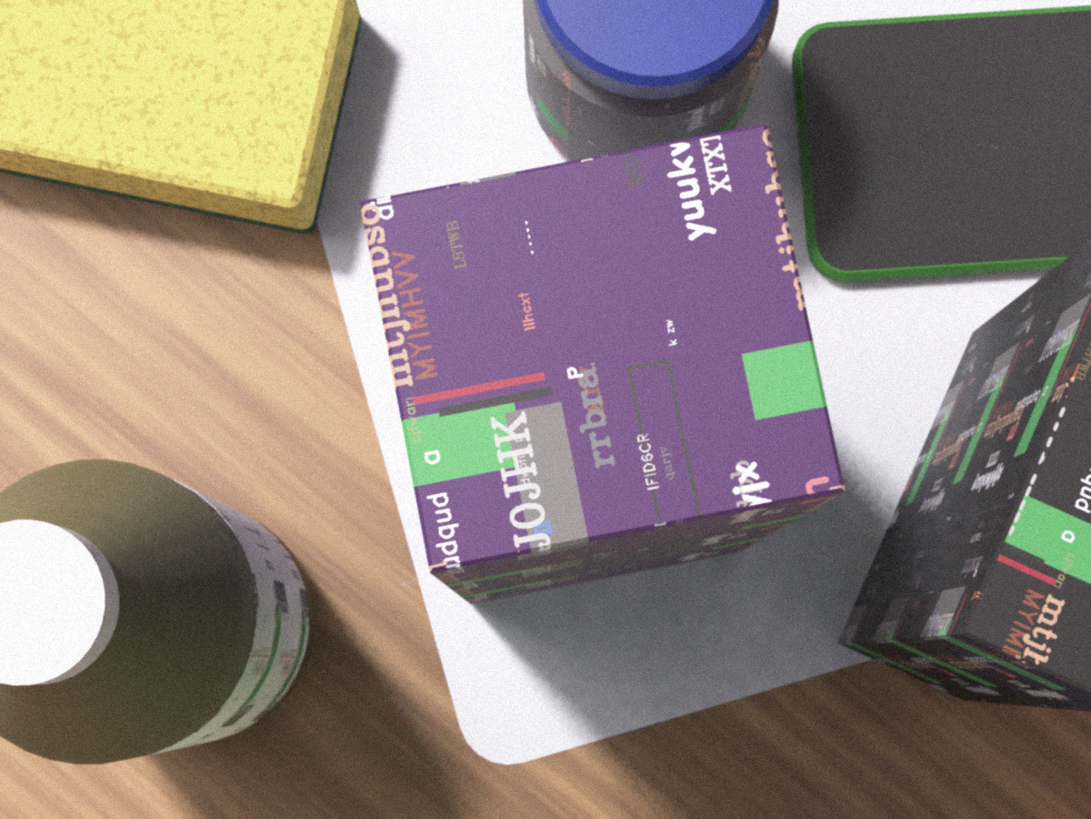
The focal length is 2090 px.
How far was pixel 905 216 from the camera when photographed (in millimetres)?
576

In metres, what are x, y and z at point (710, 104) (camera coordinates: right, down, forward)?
(0.040, -0.075, 0.512)

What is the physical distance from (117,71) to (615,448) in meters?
0.237

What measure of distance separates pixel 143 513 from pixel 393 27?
0.215 m

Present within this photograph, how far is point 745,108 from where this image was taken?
0.569m

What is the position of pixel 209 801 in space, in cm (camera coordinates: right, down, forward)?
(-9.1, 10.6, 56.5)

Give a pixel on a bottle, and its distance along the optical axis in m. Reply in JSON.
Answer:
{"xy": [140, 615], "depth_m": 0.407}

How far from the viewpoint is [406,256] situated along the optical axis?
37.9 centimetres

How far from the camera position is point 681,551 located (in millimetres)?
490

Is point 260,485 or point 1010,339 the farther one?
point 260,485

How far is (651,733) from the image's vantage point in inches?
22.34

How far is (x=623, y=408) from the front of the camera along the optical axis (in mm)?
375

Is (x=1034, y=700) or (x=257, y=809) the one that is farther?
(x=257, y=809)

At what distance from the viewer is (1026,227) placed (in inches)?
22.66

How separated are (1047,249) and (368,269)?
0.617 feet

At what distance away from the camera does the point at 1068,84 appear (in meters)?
0.581

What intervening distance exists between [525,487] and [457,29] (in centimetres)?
25.0

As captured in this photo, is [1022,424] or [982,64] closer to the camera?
[1022,424]
